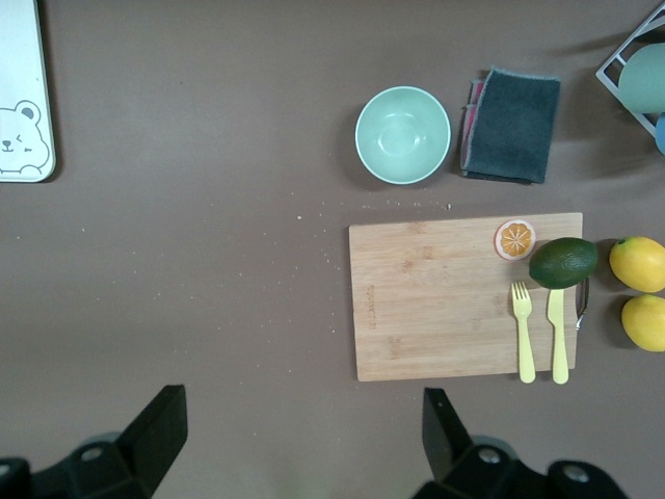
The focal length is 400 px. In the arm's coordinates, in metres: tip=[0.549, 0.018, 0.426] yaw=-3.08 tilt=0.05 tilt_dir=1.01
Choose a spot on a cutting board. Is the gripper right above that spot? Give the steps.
Cutting board: pixel (432, 306)
Going straight down, the gripper lands at: (333, 246)
Error right in the image ~ 0.144 m
Error up in the image ~ -0.088 m
Image right, in the arm's axes = (cos(yaw), sin(yaw)) = (cos(-3.08), sin(-3.08)) = (-0.998, -0.062)
Image up, in the arm's axes = (-sin(yaw), cos(yaw)) = (0.062, -0.998)
Move = error right * image right + error up * image up = 0.144 * (-0.998, -0.062) + (-0.088) * (0.062, -0.998) = (-0.149, 0.079) m
New position = tip + move = (0.549, 0.018) + (-0.149, 0.079) = (0.400, 0.097) m
Distance to move = sqrt((-0.149)**2 + 0.079**2) = 0.169 m
Lined up (within 0.02 m)? 0.169 >= 0.02, so no
